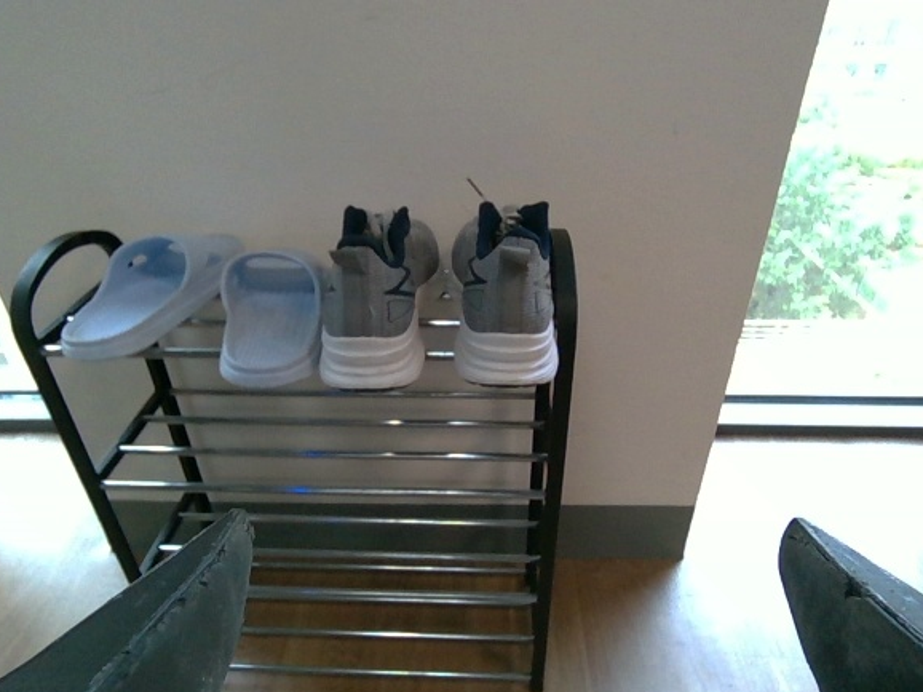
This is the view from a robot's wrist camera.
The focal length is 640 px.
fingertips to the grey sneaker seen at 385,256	16 in
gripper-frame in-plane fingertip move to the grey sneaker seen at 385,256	3 in to the left, then 3 in down
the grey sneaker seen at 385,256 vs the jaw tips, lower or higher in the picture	higher
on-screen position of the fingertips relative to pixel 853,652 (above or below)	above
